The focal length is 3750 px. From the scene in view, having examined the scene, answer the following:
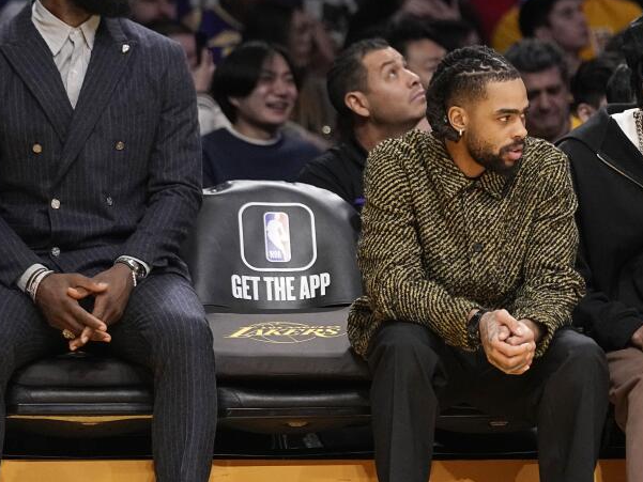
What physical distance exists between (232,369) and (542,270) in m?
0.92

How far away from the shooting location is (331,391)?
10.7 metres

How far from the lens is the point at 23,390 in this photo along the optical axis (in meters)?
10.3

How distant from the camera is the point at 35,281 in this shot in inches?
408

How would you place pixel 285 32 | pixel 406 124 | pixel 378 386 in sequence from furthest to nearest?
pixel 285 32 > pixel 406 124 > pixel 378 386

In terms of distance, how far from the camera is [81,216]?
35.6ft

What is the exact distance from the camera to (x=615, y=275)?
11523mm

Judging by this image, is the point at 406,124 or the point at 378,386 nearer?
the point at 378,386

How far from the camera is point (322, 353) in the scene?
10.6 m

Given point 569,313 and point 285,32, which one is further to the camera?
point 285,32

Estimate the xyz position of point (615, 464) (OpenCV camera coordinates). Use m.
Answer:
(0.86, 0.66, 10.97)

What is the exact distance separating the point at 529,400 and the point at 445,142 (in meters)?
0.87

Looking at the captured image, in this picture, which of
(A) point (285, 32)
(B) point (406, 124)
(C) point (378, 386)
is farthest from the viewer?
(A) point (285, 32)

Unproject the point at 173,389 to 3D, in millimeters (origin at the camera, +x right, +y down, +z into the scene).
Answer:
(-398, 401, 10134)

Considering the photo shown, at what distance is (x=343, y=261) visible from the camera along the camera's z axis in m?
11.7

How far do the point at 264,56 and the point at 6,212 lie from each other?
138 inches

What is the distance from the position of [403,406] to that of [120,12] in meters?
1.80

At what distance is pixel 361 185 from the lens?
1267 centimetres

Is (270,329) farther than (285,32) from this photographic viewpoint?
No

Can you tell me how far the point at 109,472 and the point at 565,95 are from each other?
4680 mm

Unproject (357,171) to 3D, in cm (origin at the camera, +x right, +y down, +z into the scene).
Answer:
(12, -24, 1282)

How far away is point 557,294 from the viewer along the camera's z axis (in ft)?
34.4

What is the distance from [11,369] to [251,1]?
25.9 feet
